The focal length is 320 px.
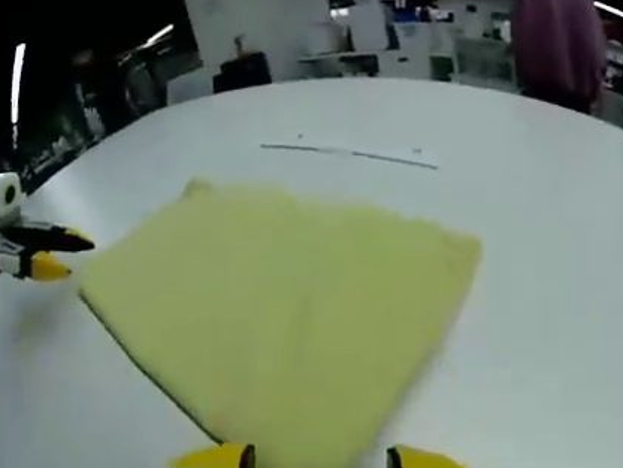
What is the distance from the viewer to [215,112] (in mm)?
917

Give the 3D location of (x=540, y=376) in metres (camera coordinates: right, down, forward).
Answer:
(0.134, 0.074, 0.135)

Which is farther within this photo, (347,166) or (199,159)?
(199,159)

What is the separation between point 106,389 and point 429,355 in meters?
0.230

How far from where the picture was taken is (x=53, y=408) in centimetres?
17.1

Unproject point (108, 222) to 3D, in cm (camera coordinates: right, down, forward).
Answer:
(-32.2, -3.5, 43.5)

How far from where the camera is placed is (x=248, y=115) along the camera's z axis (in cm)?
75.1

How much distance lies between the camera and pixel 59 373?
20.2 cm

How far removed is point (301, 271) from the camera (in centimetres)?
23.8

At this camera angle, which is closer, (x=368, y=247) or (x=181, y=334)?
(x=181, y=334)

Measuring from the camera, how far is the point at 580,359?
0.134 m

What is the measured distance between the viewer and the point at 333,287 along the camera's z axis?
21.8cm

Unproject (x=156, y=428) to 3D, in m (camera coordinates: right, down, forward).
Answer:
(-0.098, 0.115, 0.152)

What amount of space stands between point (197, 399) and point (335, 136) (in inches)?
16.69

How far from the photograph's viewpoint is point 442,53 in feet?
5.963

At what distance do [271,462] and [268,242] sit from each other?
18.3 centimetres

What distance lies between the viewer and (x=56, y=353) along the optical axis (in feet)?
0.735

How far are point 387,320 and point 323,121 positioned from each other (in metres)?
0.467

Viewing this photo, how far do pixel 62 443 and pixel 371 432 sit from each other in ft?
0.753

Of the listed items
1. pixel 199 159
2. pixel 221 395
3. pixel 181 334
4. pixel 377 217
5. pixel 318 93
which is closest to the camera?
pixel 221 395

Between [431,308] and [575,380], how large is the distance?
0.356 feet

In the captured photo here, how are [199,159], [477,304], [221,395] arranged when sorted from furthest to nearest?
[199,159] → [477,304] → [221,395]
